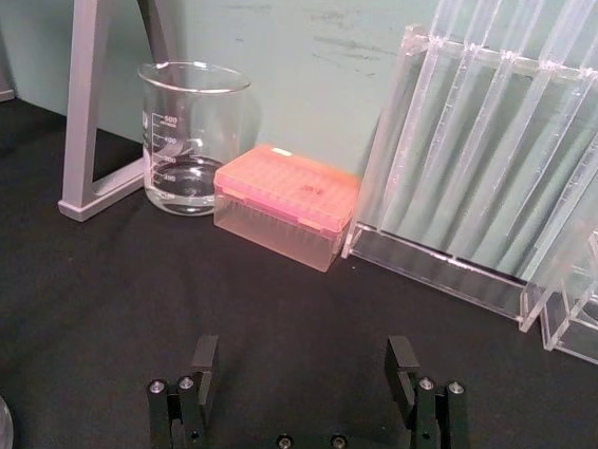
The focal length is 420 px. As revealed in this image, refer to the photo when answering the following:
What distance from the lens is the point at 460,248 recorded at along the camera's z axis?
39.0cm

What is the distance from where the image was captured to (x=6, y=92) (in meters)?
0.520

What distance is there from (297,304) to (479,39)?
0.236 meters

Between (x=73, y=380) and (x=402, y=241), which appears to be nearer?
(x=73, y=380)

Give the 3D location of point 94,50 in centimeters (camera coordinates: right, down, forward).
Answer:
(-14.9, -12.7, 29.4)

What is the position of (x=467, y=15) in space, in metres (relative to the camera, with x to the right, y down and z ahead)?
(0.124, -0.154, 0.306)

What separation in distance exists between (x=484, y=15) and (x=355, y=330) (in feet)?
0.798

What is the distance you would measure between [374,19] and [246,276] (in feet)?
0.747

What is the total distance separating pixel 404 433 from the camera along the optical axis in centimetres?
23.3

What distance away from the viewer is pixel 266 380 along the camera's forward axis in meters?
0.246

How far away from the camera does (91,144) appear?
0.324 meters

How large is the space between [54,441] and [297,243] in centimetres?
20.4

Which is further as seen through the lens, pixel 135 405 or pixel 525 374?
pixel 525 374

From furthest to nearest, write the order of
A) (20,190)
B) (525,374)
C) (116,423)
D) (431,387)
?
(20,190) > (525,374) > (116,423) > (431,387)

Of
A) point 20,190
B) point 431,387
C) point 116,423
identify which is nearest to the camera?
point 431,387

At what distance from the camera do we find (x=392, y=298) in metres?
0.328

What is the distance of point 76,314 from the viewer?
0.262 meters

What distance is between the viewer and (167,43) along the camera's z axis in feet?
1.209

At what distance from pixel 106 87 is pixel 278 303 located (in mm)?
346

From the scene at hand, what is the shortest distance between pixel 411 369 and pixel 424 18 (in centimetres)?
27.4

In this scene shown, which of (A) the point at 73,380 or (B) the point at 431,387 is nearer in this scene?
(B) the point at 431,387

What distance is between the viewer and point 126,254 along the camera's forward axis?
0.318 metres

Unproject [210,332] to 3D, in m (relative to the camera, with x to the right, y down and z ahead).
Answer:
(-0.057, 0.070, 0.269)
